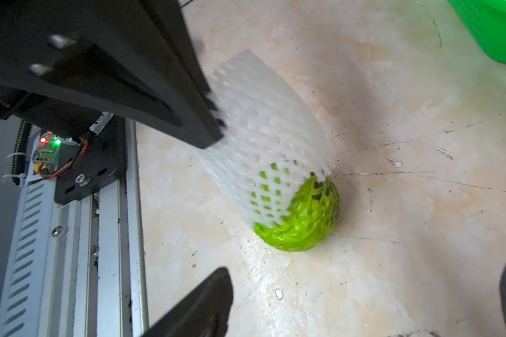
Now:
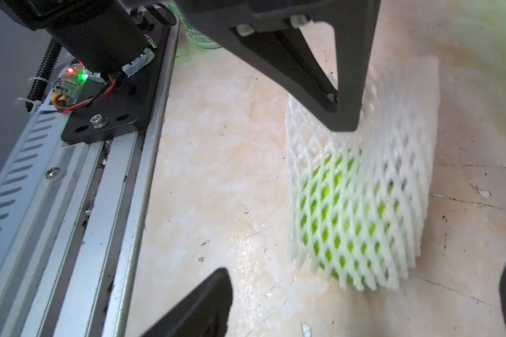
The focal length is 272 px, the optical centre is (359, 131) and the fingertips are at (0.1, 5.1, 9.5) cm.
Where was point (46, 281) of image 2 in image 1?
[79, 312]
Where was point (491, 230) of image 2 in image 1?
[403, 190]
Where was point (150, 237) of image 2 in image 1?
[150, 259]
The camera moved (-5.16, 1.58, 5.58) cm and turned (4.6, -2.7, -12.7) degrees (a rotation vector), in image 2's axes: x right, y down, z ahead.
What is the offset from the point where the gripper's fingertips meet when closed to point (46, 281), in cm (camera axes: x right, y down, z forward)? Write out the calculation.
Same point in image 1: (79, 312)
Lens distortion: small, but non-square pixels can throw off triangulation
Estimated depth ≈ 18.3 cm
Right of the camera ≈ -21.1 cm
Down from the camera ≈ 9.4 cm
From the fingertips = (right, down, depth) - fingertips = (-21.1, 9.4, 18.3) - (0.1, 5.1, 9.5) = (-21.2, 4.3, 8.8) cm
Would the fingertips close on that exact spot? no
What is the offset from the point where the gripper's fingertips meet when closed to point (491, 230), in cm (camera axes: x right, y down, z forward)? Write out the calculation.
Same point in image 1: (403, 190)
Lens distortion: small
Corrected for the turn = (403, 190) rotated by (-4.6, 2.7, 12.7) degrees = (400, 224)
Disparity in x = 400 - 491 = -91 px
Pixels from centre = 400 - 359 = 41 px
Depth = (focal length × move right - pixels from centre × move ahead) / disparity = (272 × (-5.16) - 41 × 5.58) / (-91) = (-1403.52 - 228.78) / (-91) = -1632.3 / (-91) = 17.9 cm
Right of the camera ≈ 8.6 cm
Down from the camera ≈ 6.1 cm
From the fingertips = (right, down, depth) - fingertips = (8.6, 6.1, 17.9) - (0.1, 5.1, 9.5) = (8.5, 1.0, 8.4) cm
Would the fingertips close on that exact spot? no
